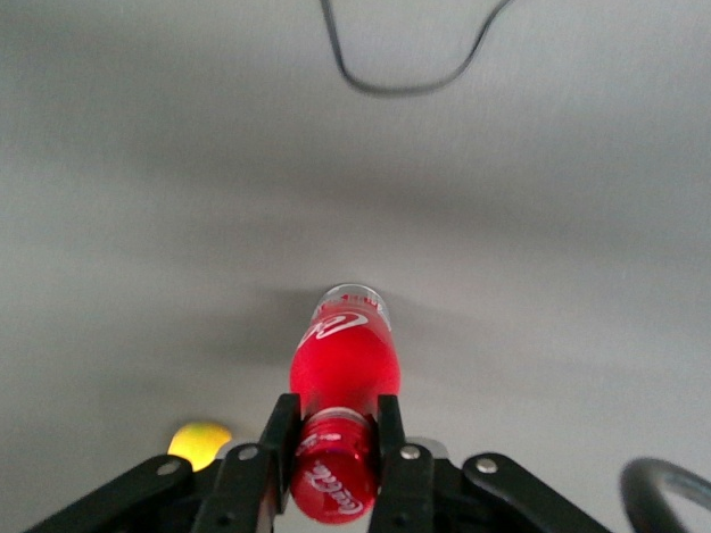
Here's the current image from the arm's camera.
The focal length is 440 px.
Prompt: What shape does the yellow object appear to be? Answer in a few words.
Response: Rounded, like a ball.

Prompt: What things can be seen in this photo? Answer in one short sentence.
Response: A red Coca-Cola bottle, a yellow object, black gripper jaws and dark cables can be seen against a grey surface.

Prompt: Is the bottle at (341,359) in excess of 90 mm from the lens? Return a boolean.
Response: true

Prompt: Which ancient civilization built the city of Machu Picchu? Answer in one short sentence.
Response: Machu Picchu was built by the Inca.

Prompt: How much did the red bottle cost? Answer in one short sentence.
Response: I can't tell what the bottle cost from the photo.

